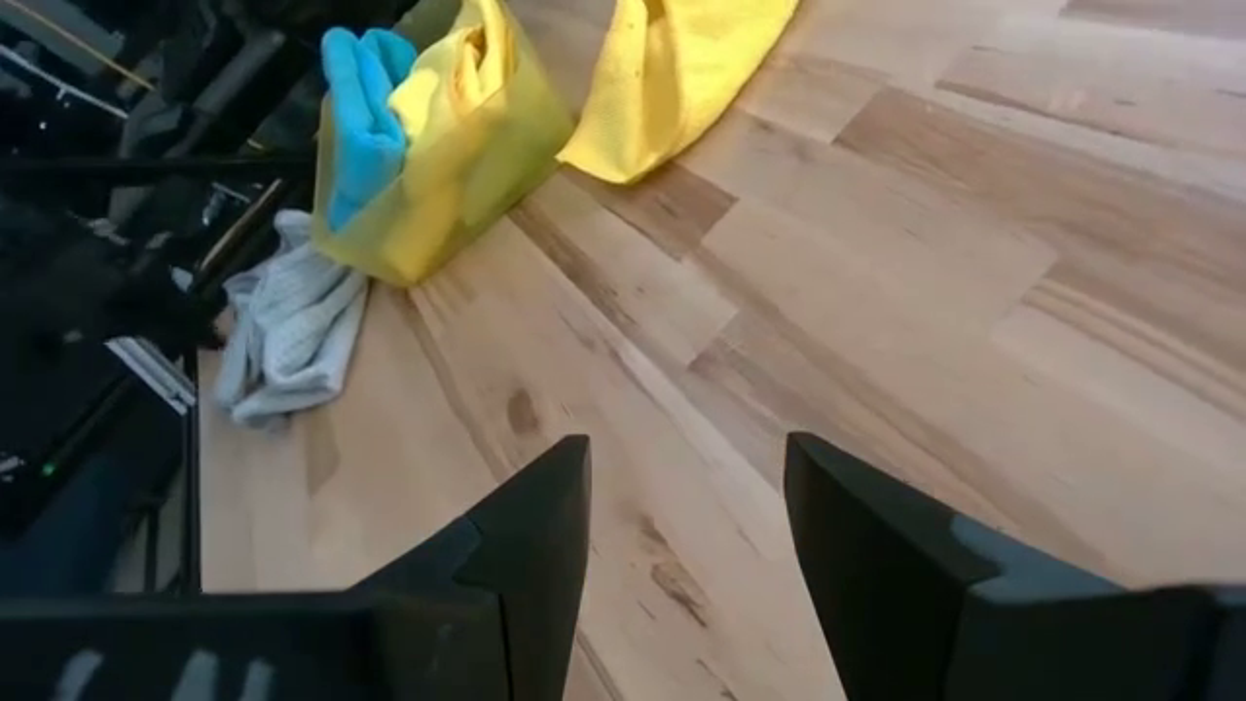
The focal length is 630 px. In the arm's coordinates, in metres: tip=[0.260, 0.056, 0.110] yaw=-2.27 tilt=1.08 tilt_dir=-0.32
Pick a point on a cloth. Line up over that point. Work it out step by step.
Cloth: at (686, 47)
Spot straight below the gripper: (891, 602)
Gap right in the picture: about -0.037 m
Gap up in the picture: about 0.296 m
Picture right, in the arm's axes = (cos(yaw), sin(yaw)) = (cos(-2.27), sin(-2.27)) = (-0.644, -0.765)
Picture up, in the arm's axes = (-sin(yaw), cos(yaw)) = (0.765, -0.644)
Move = gap right * picture right + gap up * picture up = -0.037 * (-0.644, -0.765) + 0.296 * (0.765, -0.644) = (0.250, -0.162) m
New position = tip + move = (0.260, 0.056) + (0.250, -0.162) = (0.510, -0.106) m
Length of the move = sqrt(0.250^2 + (-0.162)^2) = 0.298 m
Lined up before the move (within 0.02 m)? 0.298 >= 0.02, so no
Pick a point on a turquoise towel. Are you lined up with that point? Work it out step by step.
Turquoise towel: at (370, 61)
Spot straight below the gripper: (891, 602)
Gap right in the picture: about -0.244 m
Gap up in the picture: about 0.371 m
Picture right, in the arm's axes = (cos(yaw), sin(yaw)) = (cos(-2.27), sin(-2.27)) = (-0.644, -0.765)
Picture up, in the arm's axes = (-sin(yaw), cos(yaw)) = (0.765, -0.644)
Move = gap right * picture right + gap up * picture up = -0.244 * (-0.644, -0.765) + 0.371 * (0.765, -0.644) = (0.441, -0.052) m
New position = tip + move = (0.260, 0.056) + (0.441, -0.052) = (0.701, 0.004) m
Length of the move = sqrt(0.441^2 + (-0.052)^2) = 0.444 m
Lined up (within 0.02 m)? 0.444 >= 0.02, so no
